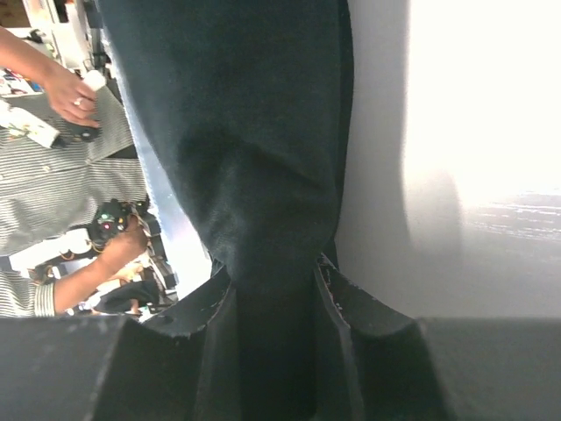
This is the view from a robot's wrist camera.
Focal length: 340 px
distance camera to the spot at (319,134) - 10 cm.
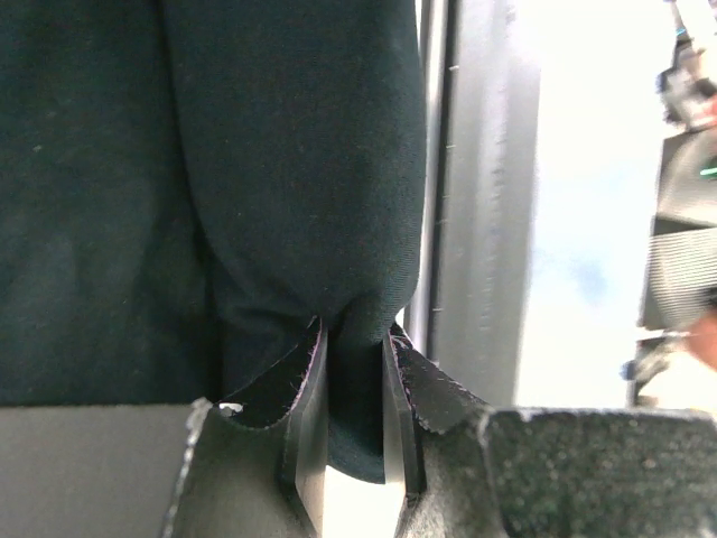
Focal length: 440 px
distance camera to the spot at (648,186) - 68 cm.
